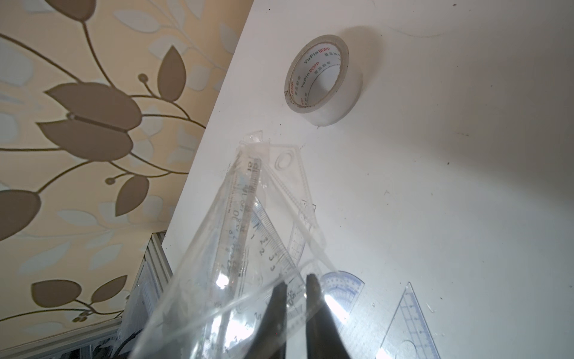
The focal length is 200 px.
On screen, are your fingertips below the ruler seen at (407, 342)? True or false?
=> False.
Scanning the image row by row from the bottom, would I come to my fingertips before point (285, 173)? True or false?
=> True.
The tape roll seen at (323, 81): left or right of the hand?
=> right
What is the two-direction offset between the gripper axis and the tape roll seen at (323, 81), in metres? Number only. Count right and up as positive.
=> [0.046, 0.071]
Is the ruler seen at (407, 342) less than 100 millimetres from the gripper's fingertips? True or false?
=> False.
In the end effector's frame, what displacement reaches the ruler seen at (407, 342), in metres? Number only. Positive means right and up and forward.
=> [0.109, -0.130, 0.043]
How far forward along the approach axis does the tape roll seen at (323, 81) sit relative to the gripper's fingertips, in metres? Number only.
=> 0.269
